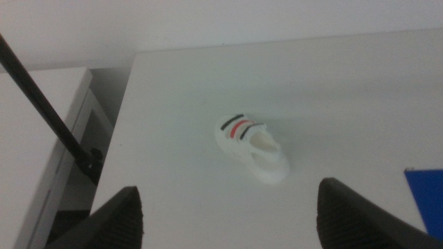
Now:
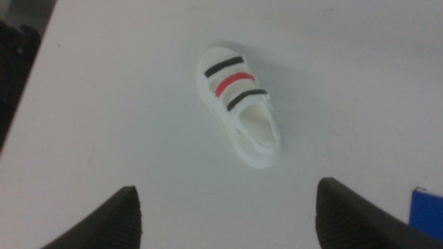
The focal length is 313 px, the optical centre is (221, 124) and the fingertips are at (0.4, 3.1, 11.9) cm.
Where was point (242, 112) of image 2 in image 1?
[250, 138]
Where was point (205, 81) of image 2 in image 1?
[222, 134]
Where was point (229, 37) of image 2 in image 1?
[232, 111]
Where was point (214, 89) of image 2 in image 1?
[229, 135]
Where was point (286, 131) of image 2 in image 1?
[290, 156]
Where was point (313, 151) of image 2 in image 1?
[315, 164]
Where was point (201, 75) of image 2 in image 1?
[218, 131]
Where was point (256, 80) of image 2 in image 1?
[255, 122]
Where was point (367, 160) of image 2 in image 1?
[358, 160]
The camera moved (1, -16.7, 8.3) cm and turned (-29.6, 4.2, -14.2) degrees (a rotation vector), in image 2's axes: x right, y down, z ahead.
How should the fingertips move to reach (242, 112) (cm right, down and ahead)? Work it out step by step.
In image 1: (250, 138)
Lens distortion: small
Without the rotation = (250, 138) rotated by (29.6, -4.2, 14.2) degrees = (246, -29)
Disparity in y = -29 - 112 = -141 px
Pixels from centre = -29 - 124 = -153 px
Depth = (focal length * move down - pixels from centre * move ahead) / disparity = (313 * (-16.7) - (-153) * 8.3) / (-141) = (-5227.1 - (-1269.9)) / (-141) = -3957.2 / (-141) = 28.1 cm
Right of the camera = (x - centre x) * depth / focal length = (242 - 221) * 28.1 / 313 = 1.9 cm
Down from the camera = (y - centre y) * depth / focal length = (112 - 124) * 28.1 / 313 = -1.1 cm
Offset = (right, down, depth) - fingertips = (1.9, -1.1, 28.1) - (0.4, 3.1, 11.9) = (1.5, -4.2, 16.2) cm
If I closed now, would that point be between the fingertips? no
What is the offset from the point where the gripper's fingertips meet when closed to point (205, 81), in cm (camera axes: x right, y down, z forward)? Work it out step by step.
In image 1: (222, 134)
Lens distortion: small
Without the rotation = (222, 134) rotated by (29.6, -4.2, 14.2) degrees = (217, -42)
Disparity in y = -42 - 81 = -123 px
Pixels from centre = -42 - 124 = -166 px
Depth = (focal length * move down - pixels from centre * move ahead) / disparity = (313 * (-16.7) - (-166) * 8.3) / (-123) = (-5227.1 - (-1377.8)) / (-123) = -3849.3 / (-123) = 31.3 cm
Right of the camera = (x - centre x) * depth / focal length = (205 - 221) * 31.3 / 313 = -1.6 cm
Down from the camera = (y - centre y) * depth / focal length = (81 - 124) * 31.3 / 313 = -4.3 cm
Offset = (right, down, depth) - fingertips = (-1.6, -4.3, 31.3) - (0.4, 3.1, 11.9) = (-2.0, -7.4, 19.4) cm
If I closed now, would that point be between the fingertips? no
